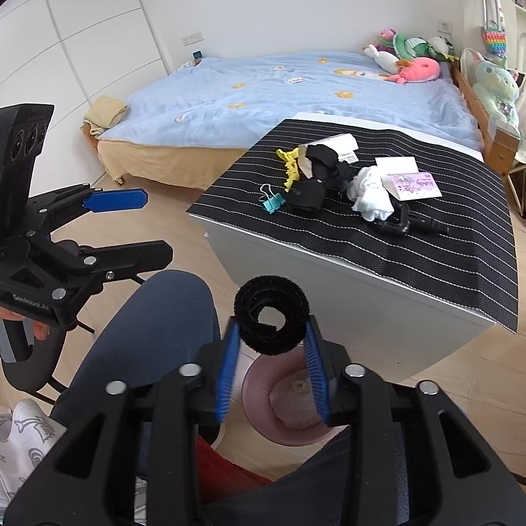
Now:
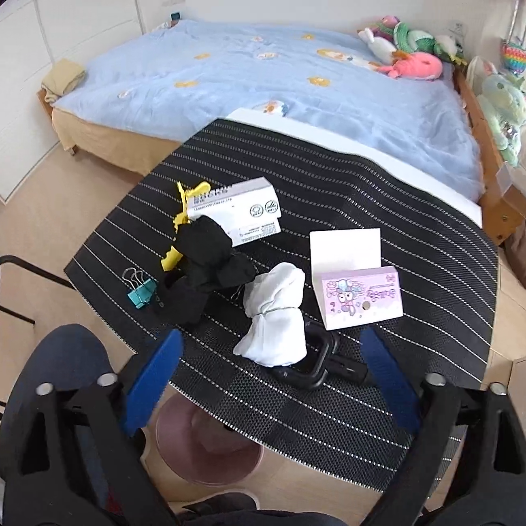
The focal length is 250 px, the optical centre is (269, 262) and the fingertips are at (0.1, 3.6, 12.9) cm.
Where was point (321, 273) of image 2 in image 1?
[388, 174]
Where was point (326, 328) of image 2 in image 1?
[399, 199]
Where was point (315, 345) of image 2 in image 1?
[396, 208]
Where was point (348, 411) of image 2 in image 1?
[427, 250]
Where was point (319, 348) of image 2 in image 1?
[399, 210]
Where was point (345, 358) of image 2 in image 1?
[417, 214]
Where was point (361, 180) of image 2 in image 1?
[396, 141]
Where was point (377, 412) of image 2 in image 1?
[445, 250]
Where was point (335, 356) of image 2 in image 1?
[411, 213]
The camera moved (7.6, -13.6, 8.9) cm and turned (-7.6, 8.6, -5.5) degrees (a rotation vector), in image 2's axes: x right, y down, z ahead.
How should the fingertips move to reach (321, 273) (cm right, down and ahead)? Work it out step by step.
Match in image 1: (388, 174)
Lens distortion: too large to triangulate
Estimated depth ≈ 17.6 cm
Right of the camera = (x - centre x) * depth / focal length = (321 - 269) * 17.6 / 250 = 3.7 cm
Down from the camera = (y - centre y) * depth / focal length = (273 - 262) * 17.6 / 250 = 0.8 cm
Offset = (right, down, depth) - fingertips = (3.7, 0.8, 17.6) - (0.1, 3.6, 12.9) = (3.6, -2.8, 4.7) cm
If I closed now, would that point be between the fingertips? no
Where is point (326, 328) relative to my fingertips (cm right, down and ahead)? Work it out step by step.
Match in image 1: (399, 199)
Lens distortion: too large to triangulate
Estimated depth ≈ 16.4 cm
Right of the camera ≈ 3.9 cm
Down from the camera ≈ 4.5 cm
Offset = (right, down, depth) - fingertips = (3.9, 4.5, 16.4) - (0.1, 3.6, 12.9) = (3.8, 0.9, 3.5) cm
If I closed now, would that point be between the fingertips? no
